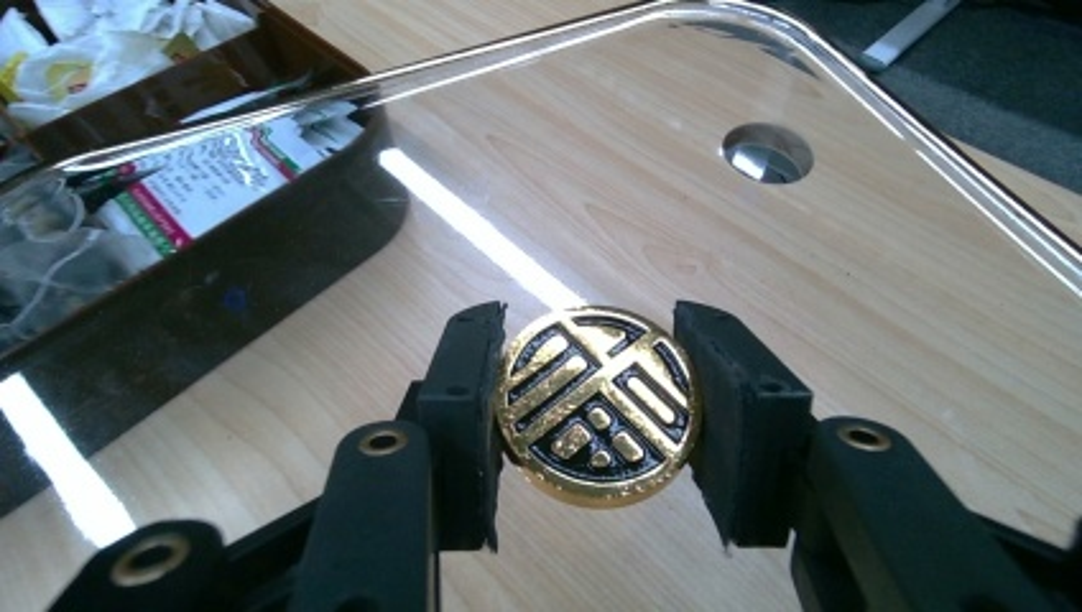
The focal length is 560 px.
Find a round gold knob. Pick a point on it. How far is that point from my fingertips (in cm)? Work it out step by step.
Where the fingertips would meet: pixel (583, 348), depth ≈ 11.2 cm
Round gold knob: pixel (595, 399), depth ≈ 8.7 cm
Ahead = object depth − fingertip depth = 8.7 − 11.2 = -2.5 cm
Right of the fingertips ≈ 0.0 cm
Down from the fingertips ≈ 0.6 cm
Straight-line distance = √(ahead² + right² + down²) = √((-2.5)² + 0.0² + 0.6²) = 2.6 cm
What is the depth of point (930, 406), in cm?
23.2
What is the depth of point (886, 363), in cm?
24.3
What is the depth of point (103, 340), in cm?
19.4
